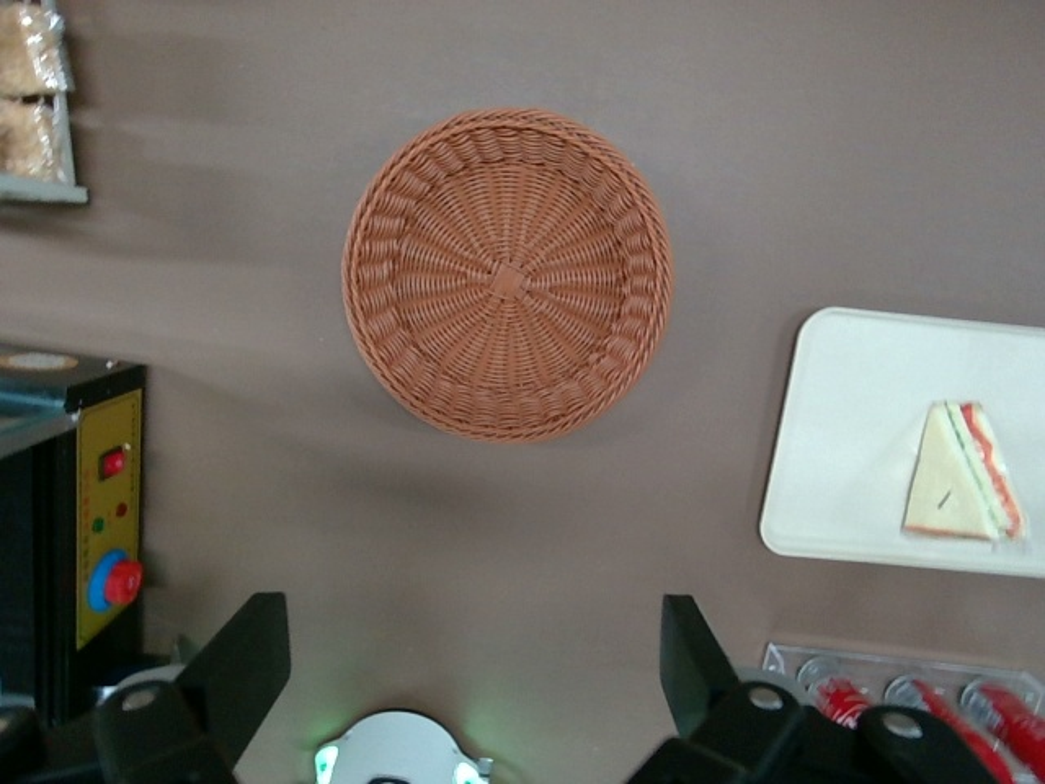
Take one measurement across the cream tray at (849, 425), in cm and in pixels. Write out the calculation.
True size ≈ 26.9 cm
Edges: (900, 563), (922, 316)
Apparent size = sqrt((922 - 900)^2 + (563 - 316)^2) = 248 px
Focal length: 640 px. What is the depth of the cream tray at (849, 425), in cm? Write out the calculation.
Depth = focal length * true size / apparent size = 640 * 26.9 / 248 = 69.4 cm
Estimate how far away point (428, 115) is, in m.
0.580
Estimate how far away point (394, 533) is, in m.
0.675
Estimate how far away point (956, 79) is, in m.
0.581
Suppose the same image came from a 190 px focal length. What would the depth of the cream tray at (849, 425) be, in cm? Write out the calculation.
Depth = focal length * true size / apparent size = 190 * 26.9 / 248 = 20.6 cm
